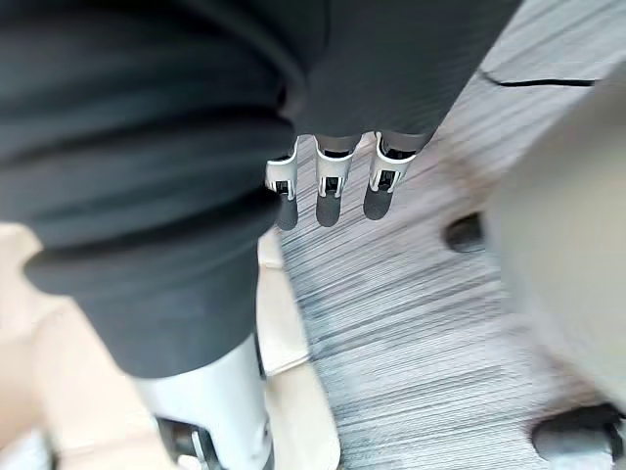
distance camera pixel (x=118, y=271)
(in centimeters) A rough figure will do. Estimated at 5 centimeters.
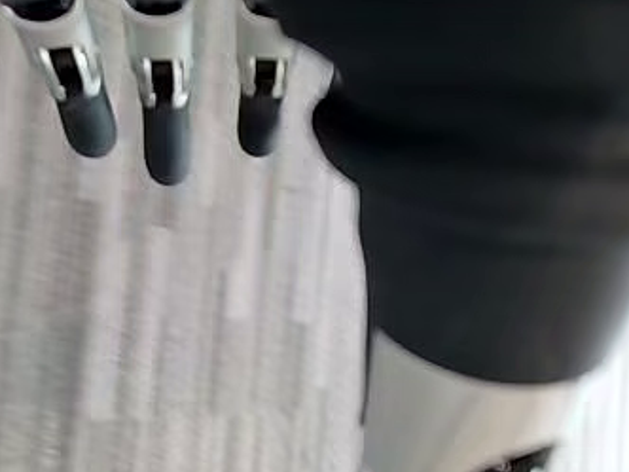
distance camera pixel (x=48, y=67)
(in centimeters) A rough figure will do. Estimated at 14 centimeters.
